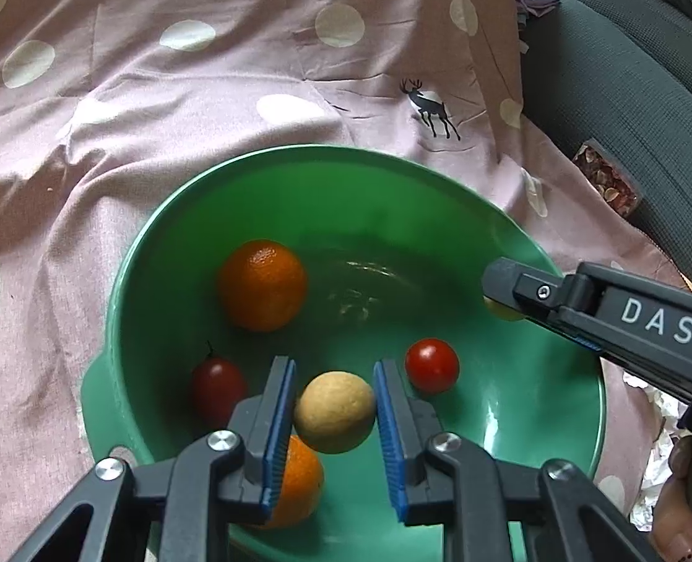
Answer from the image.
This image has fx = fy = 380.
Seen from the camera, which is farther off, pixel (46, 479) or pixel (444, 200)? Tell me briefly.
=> Probably pixel (444, 200).
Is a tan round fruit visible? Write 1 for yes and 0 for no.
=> 1
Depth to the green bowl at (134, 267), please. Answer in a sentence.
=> That's 11.3 cm.
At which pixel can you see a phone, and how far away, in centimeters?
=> This image doesn't seem to have a phone in it.
